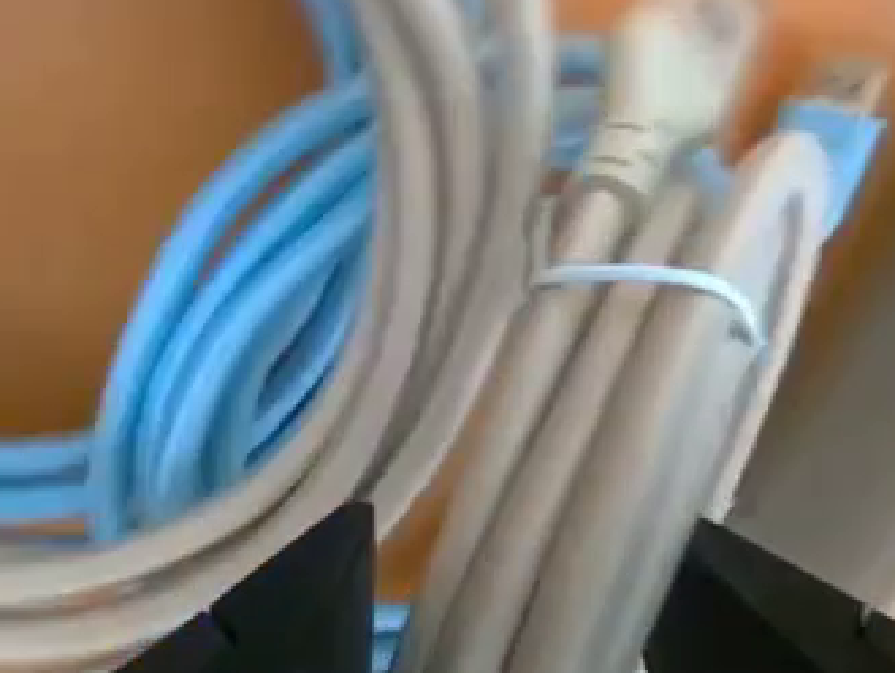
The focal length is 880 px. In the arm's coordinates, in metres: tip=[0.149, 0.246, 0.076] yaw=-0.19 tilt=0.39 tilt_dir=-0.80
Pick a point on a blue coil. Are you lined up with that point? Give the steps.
Blue coil: at (221, 405)
Spot straight below the gripper: (495, 533)
Offset right in the picture ≈ -0.028 m
Offset up in the picture ≈ -0.004 m
Picture right, in the arm's axes = (cos(yaw), sin(yaw)) = (cos(-0.19), sin(-0.19)) = (0.982, -0.189)
Picture up, in the arm's axes = (-sin(yaw), cos(yaw)) = (0.189, 0.982)
Move = offset right × picture right + offset up × picture up = -0.028 × (0.982, -0.189) + (-0.004) × (0.189, 0.982) = (-0.028, 0.001) m
New position = tip + move = (0.149, 0.246) + (-0.028, 0.001) = (0.121, 0.247) m
Distance to move = √((-0.028)² + 0.001²) = 0.028 m
Lined up (within 0.02 m)? 0.028 ≥ 0.02, so no
